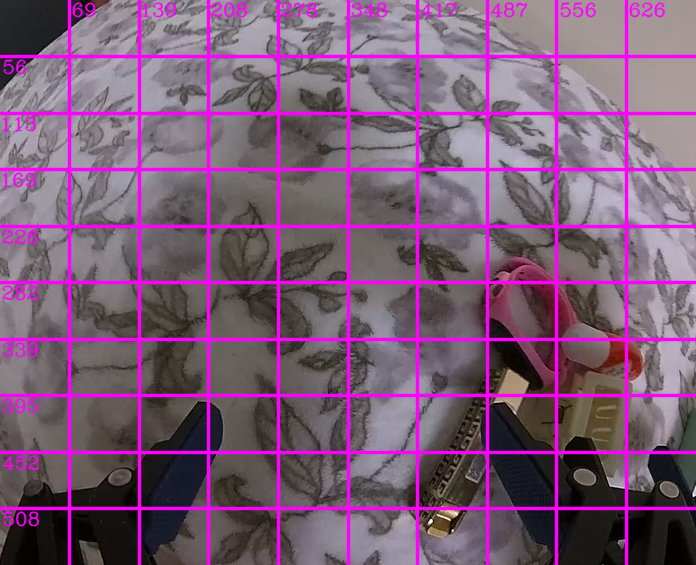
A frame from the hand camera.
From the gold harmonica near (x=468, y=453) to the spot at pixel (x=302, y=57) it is 28.0 centimeters.
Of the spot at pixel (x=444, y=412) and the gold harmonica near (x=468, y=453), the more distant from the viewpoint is the spot at pixel (x=444, y=412).
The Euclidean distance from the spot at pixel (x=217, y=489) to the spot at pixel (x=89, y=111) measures 30.3 centimeters.
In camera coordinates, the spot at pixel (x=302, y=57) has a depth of 22.4 centimeters.
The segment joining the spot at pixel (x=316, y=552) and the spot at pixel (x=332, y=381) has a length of 8.5 centimeters.
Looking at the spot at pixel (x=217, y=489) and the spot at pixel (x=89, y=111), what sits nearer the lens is the spot at pixel (x=217, y=489).
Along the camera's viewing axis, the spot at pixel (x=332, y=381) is 15.1 centimeters out.
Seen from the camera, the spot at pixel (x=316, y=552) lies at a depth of 12.3 centimeters.
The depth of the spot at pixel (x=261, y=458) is 13.7 centimeters.
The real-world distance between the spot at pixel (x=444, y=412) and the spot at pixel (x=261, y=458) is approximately 8.8 centimeters.
